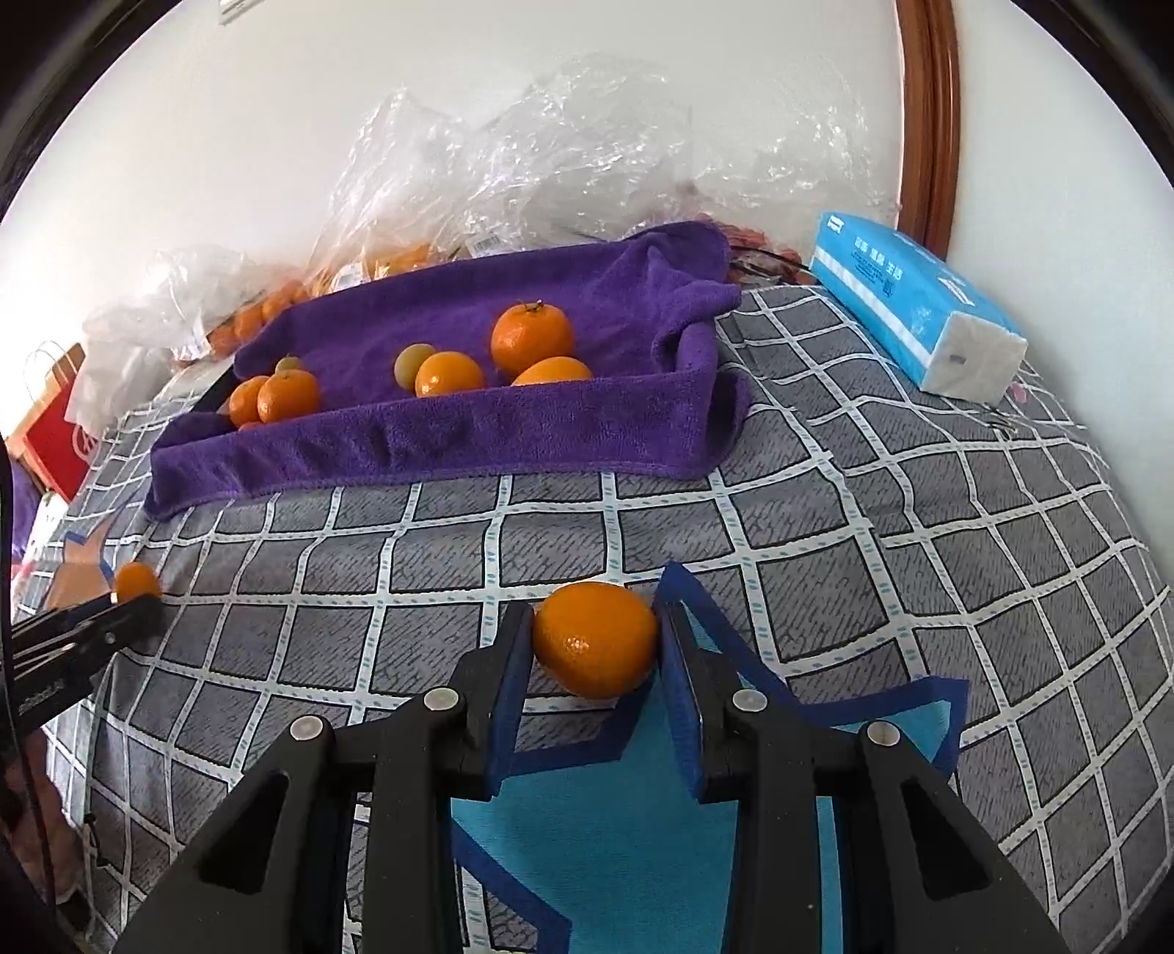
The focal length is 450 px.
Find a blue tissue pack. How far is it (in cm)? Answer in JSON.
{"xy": [947, 336], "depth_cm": 16.8}
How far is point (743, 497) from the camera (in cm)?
16.1
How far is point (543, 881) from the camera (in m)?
0.078
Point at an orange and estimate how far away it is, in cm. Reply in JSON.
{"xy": [593, 630], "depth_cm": 10.4}
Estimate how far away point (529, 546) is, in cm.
15.8
